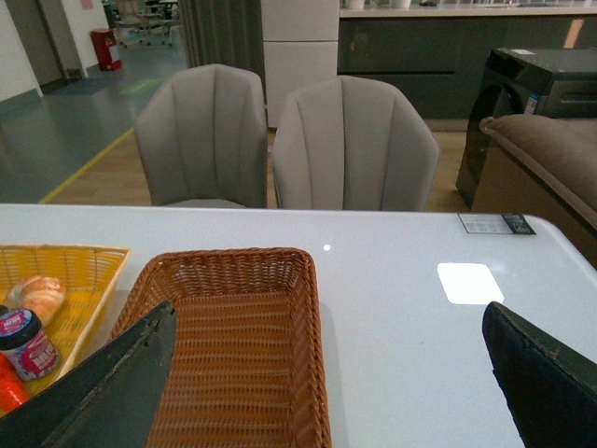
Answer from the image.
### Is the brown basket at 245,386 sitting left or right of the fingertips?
left

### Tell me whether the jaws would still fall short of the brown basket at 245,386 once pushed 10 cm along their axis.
Yep

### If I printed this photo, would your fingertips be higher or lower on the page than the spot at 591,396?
Higher

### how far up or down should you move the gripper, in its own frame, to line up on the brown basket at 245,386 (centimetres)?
down 31.3

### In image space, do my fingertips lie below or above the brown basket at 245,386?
Above

